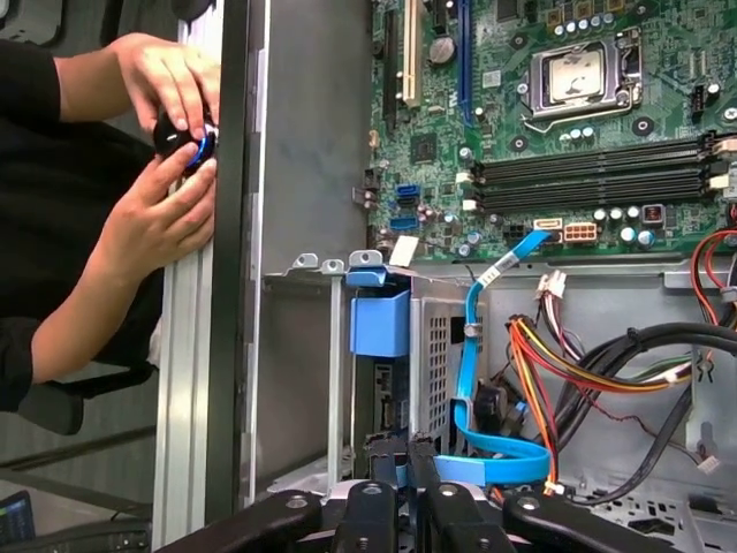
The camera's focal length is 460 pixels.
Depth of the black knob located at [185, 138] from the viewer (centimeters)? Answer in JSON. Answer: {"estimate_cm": 46}
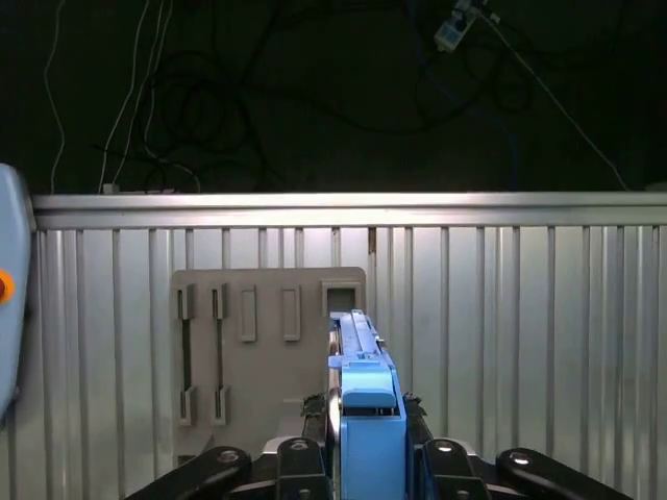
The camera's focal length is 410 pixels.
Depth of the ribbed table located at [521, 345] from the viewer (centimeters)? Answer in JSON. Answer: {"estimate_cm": 46}
